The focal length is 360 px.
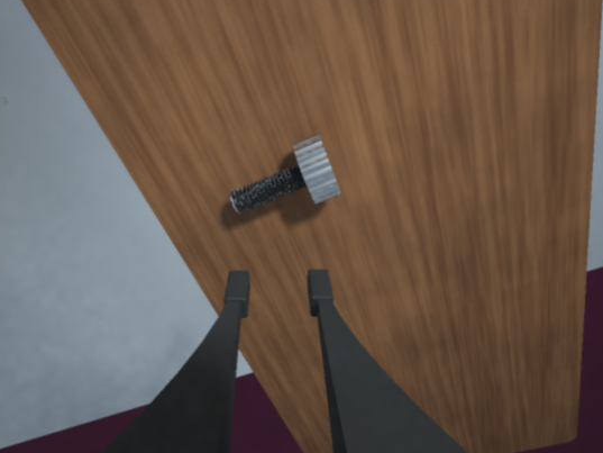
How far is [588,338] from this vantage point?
1358mm

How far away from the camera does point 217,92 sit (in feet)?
0.689

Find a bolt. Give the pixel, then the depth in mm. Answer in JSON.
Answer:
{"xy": [292, 179], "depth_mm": 211}

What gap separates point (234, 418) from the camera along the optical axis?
148.6 centimetres

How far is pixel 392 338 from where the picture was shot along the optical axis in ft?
1.033

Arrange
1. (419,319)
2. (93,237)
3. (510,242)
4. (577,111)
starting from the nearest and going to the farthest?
(577,111) → (93,237) → (510,242) → (419,319)

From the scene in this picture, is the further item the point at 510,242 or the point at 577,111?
the point at 510,242

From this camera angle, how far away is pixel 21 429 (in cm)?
35.2

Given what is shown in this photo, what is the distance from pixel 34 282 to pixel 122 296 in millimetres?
67

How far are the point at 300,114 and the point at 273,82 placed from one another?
2.4 cm

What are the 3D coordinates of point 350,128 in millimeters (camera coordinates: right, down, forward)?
(30, -60, 226)

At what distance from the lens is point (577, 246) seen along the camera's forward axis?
0.915 feet

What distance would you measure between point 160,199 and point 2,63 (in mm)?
112

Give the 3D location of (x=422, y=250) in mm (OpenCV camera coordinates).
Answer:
(89, 18, 272)

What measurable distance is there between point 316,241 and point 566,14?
188 mm

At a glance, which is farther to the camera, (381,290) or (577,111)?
(381,290)

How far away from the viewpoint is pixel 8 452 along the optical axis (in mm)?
1529

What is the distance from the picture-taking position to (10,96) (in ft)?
0.666
